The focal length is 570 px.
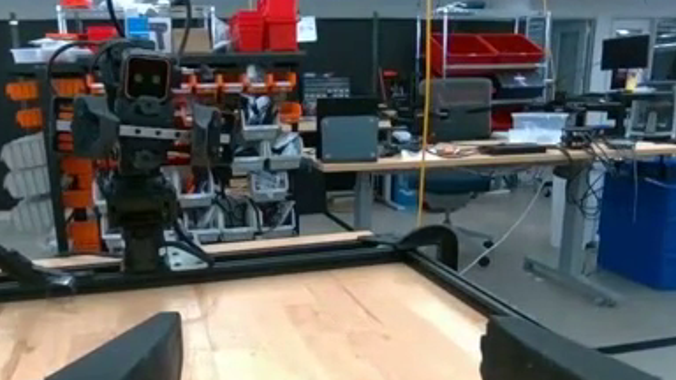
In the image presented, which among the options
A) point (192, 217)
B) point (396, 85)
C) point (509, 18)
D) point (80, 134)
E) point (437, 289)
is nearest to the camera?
point (80, 134)

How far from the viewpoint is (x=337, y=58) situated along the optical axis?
4847mm

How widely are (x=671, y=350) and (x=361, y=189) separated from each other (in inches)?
56.76

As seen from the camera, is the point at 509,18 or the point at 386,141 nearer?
the point at 386,141

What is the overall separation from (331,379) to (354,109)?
6.446 ft

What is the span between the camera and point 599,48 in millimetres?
5786

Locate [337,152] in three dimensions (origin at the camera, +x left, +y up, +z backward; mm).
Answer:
(12, 153, -2397)

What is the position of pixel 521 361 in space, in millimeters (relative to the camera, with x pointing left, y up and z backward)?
(-29, -27, -91)

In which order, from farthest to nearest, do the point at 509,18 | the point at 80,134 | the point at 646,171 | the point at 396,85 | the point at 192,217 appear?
the point at 509,18, the point at 396,85, the point at 646,171, the point at 192,217, the point at 80,134

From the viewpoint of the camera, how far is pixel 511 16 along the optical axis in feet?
17.956

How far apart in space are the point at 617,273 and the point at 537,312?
818 mm

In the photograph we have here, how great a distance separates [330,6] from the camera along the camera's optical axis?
5.372m

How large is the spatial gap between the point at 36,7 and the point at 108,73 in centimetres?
499.1

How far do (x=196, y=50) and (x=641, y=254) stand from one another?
8.222 ft

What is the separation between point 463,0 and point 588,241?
2.950m

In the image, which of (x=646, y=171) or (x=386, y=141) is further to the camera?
(x=646, y=171)

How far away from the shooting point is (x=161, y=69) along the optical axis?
580mm

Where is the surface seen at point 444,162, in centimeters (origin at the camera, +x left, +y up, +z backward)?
(-44.2, 11.0, -250.6)

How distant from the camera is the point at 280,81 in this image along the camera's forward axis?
235.0 centimetres

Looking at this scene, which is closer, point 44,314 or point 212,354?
point 212,354

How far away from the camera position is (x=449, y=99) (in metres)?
3.612

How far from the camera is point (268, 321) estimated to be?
2.012ft

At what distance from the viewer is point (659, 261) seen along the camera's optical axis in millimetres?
3088
